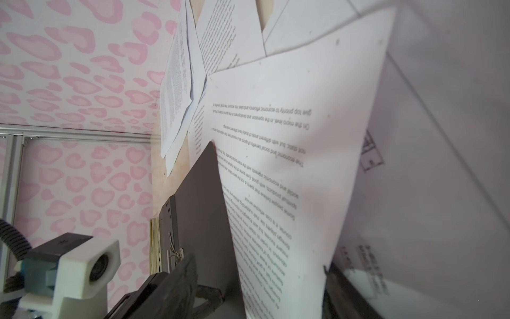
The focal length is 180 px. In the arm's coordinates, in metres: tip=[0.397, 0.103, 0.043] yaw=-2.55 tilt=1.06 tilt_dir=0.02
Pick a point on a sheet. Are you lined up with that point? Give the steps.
Sheet: pixel (285, 133)
Where the gripper would land if lowered straight down: (291, 246)
Error right in the picture ≈ -0.003 m
Error up in the picture ≈ 0.066 m
Picture right, in the arm's axes = (cos(yaw), sin(yaw)) = (cos(-2.55), sin(-2.55)) = (-0.830, -0.558)
Picture up, in the arm's axes = (-sin(yaw), cos(yaw)) = (0.558, -0.830)
Move = error right × picture right + error up × picture up = -0.003 × (-0.830, -0.558) + 0.066 × (0.558, -0.830) = (0.039, -0.053) m
Goal = tip + move = (0.397, 0.103) + (0.039, -0.053) = (0.436, 0.050) m
Length of the move = √(0.039² + (-0.053)²) = 0.066 m
Lined up (within 0.02 m)? 0.066 ≥ 0.02, so no
